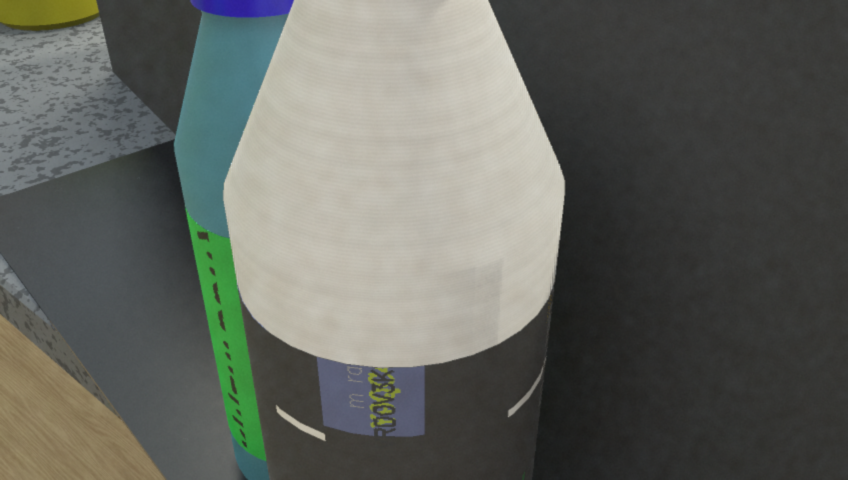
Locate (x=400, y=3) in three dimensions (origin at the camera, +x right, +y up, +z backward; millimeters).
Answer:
(-3, 33, -115)

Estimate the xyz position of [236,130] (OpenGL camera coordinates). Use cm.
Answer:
(-4.1, 2.4, -17.8)

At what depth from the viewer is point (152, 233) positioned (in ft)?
1.177

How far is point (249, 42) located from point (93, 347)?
0.171 metres

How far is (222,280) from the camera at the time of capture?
0.200 metres

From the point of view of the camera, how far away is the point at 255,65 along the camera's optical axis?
174 millimetres

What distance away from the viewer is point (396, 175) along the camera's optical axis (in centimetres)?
11.9

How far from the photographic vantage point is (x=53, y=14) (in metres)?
0.560

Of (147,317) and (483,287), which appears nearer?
(483,287)

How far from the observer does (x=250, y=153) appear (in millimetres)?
131

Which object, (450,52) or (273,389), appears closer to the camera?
(450,52)

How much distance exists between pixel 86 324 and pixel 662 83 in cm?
24.0

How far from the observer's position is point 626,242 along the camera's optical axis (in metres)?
0.176

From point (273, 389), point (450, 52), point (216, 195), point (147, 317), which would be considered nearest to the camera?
point (450, 52)

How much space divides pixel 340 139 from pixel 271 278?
0.027 meters

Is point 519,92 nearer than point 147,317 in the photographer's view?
Yes

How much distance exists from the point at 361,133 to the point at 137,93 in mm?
399

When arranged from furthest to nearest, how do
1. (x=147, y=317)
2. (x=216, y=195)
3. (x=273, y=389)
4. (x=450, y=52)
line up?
(x=147, y=317) → (x=216, y=195) → (x=273, y=389) → (x=450, y=52)

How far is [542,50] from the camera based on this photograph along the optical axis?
17.8 centimetres

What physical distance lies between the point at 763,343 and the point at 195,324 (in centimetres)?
21.6

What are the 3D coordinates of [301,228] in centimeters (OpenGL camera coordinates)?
(-1.9, 0.2, -12.3)

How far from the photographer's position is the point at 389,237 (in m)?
0.120

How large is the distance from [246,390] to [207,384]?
2.67 inches
